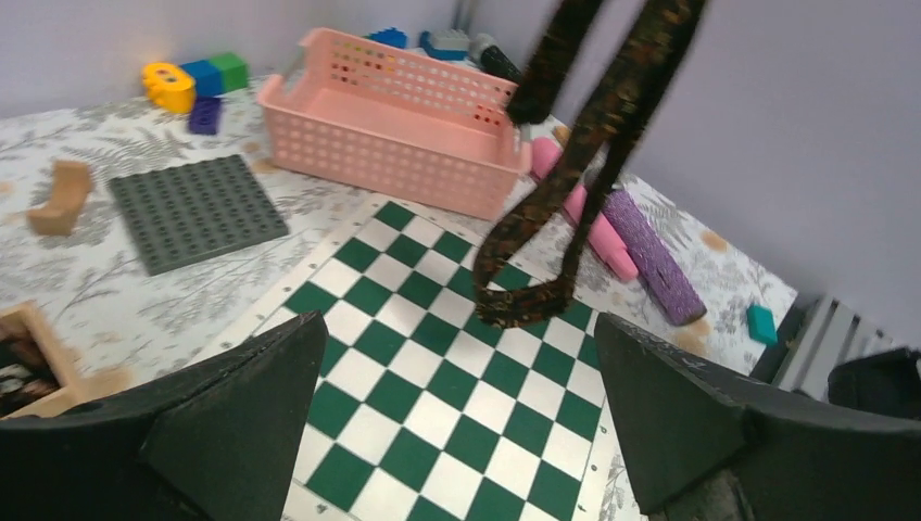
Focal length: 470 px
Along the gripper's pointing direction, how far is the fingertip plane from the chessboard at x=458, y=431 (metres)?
0.059
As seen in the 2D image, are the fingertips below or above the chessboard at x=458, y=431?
above
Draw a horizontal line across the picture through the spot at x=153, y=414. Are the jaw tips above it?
yes
